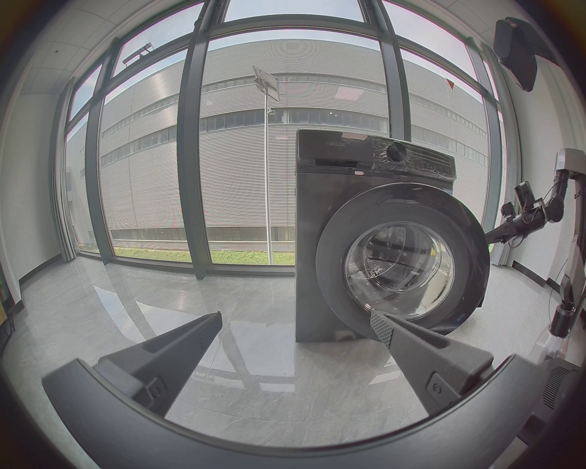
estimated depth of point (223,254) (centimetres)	122.8
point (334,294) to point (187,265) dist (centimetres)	127.5
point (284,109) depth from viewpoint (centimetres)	89.1
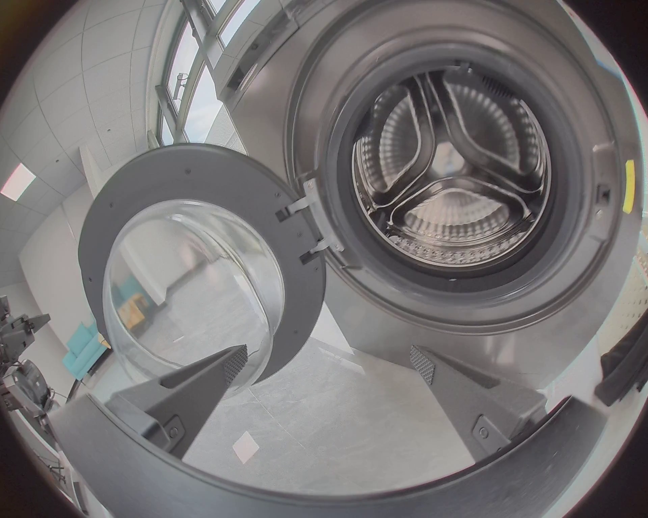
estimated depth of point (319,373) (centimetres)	52.6
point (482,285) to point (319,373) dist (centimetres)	53.6
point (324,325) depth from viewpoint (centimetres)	71.4
